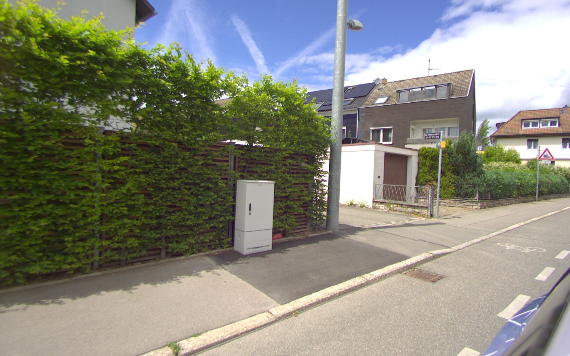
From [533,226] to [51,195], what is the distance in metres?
12.4

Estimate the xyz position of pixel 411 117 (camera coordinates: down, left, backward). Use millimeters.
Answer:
(-4310, -10166, -23100)

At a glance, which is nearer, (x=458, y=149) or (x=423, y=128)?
(x=458, y=149)

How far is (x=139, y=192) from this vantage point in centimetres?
441

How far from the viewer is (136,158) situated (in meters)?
4.13

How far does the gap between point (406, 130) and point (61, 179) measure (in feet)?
77.6

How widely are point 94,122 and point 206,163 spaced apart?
1.73 m

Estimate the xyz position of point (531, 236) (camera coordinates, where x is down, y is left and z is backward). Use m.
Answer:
(1.57, -6.56, -7.74)

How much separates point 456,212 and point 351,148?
485 cm

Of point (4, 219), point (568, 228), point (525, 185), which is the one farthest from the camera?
point (525, 185)

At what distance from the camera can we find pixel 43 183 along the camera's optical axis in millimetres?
3375

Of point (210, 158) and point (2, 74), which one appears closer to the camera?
point (2, 74)

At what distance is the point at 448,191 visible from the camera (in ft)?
46.2

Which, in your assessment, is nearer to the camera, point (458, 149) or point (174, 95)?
point (174, 95)

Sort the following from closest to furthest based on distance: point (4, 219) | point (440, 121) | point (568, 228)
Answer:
1. point (4, 219)
2. point (568, 228)
3. point (440, 121)

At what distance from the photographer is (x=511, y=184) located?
15946mm

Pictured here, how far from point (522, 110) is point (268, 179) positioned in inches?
2028

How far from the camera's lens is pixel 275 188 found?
526cm

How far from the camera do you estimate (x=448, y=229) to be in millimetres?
8165

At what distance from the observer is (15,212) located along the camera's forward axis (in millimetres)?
3252

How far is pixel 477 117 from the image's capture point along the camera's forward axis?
1102 inches

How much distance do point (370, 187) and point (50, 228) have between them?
1103 centimetres

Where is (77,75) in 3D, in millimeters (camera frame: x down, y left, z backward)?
(-1150, 2461, -3560)
